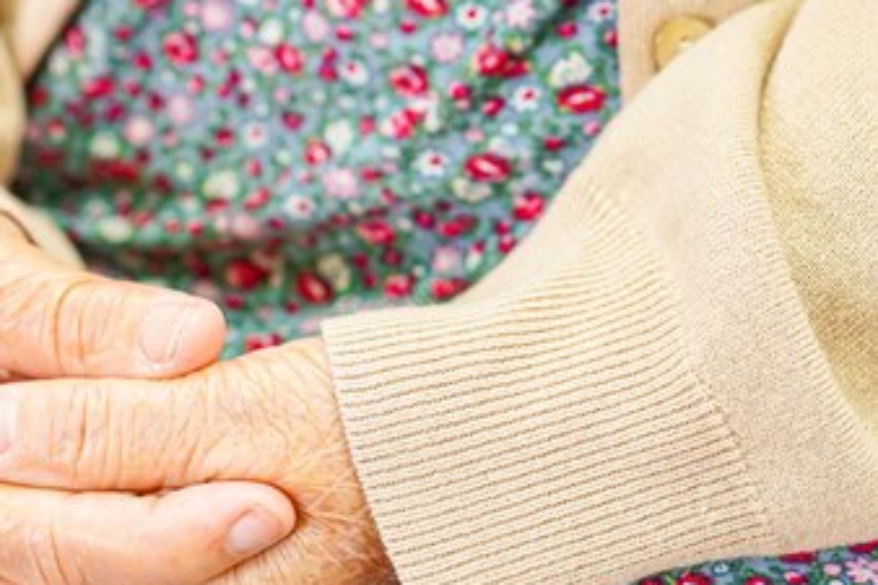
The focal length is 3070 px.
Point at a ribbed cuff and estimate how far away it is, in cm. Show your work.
Position in the image: (541, 435)
Edges: (385, 544), (687, 336)
Span in pixels = sqrt((687 - 385)**2 + (544 - 336)**2) = 367 px
Actual span ~ 7.8 cm
Depth = focal length * actual span / span in pixels = 3070 * 7.8 / 367 = 65.2 cm
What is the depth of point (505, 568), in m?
0.651
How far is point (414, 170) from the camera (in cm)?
73.9
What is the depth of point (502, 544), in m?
0.653
